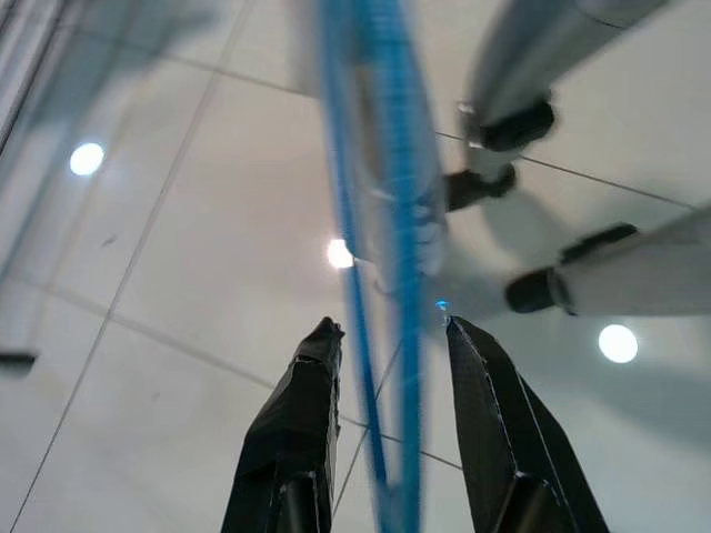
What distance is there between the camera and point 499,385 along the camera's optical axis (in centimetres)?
8.0

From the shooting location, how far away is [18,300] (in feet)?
2.841

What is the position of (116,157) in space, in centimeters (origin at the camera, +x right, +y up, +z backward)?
(-48.3, 21.8, -88.9)

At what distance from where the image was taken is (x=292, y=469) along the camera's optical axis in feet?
0.219

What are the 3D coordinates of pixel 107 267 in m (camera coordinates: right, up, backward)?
(-0.479, -0.002, -0.852)

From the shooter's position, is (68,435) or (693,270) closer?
(693,270)

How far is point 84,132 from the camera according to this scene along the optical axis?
2.984 ft

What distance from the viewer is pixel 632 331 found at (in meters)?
0.678

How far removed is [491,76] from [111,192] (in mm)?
766

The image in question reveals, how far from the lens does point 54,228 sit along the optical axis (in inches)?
34.74

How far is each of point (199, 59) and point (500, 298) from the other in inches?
29.43

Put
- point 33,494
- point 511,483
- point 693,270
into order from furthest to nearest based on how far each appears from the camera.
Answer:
point 33,494 → point 693,270 → point 511,483

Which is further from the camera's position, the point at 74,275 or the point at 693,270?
the point at 74,275

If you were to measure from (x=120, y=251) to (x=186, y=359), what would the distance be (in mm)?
251

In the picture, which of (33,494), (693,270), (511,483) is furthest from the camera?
(33,494)

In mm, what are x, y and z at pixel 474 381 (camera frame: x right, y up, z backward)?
(23, -22, -87)

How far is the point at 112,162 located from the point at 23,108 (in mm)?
243

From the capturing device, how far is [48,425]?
812 mm

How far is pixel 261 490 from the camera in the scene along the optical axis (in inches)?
2.55

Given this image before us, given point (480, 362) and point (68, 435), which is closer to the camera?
point (480, 362)

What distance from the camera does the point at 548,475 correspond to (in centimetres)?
6.5

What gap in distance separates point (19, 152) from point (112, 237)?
30.2cm

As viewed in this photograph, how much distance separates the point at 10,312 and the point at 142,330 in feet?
0.933
